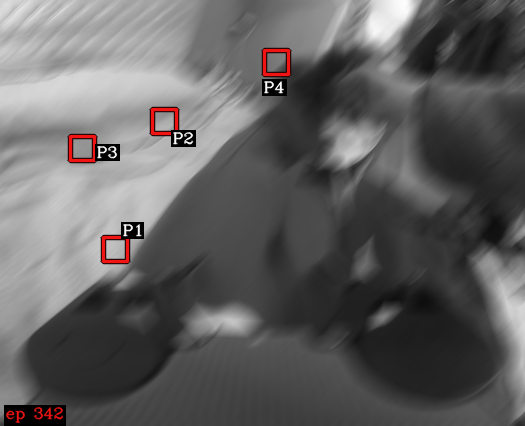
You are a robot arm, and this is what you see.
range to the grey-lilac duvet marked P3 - 24 centimetres.
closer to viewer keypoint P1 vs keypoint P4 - Keypoint P1.
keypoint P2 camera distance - 37 centimetres.
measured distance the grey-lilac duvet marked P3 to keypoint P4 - 113 centimetres.
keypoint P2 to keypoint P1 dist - 27 centimetres.
